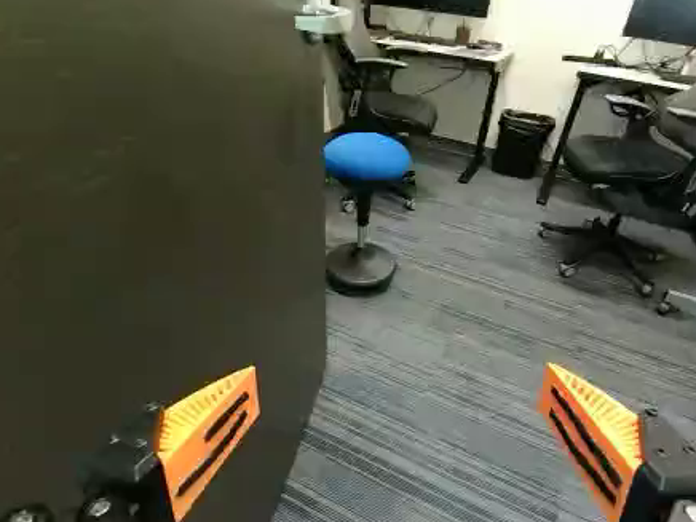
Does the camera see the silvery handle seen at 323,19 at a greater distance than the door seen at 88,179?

Yes.

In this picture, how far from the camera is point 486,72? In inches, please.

106.6 inches.

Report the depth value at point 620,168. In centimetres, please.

144.2 centimetres.

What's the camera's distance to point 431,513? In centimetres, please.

89.3 centimetres.

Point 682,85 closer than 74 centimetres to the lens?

No.

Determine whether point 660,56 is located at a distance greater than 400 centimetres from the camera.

No.

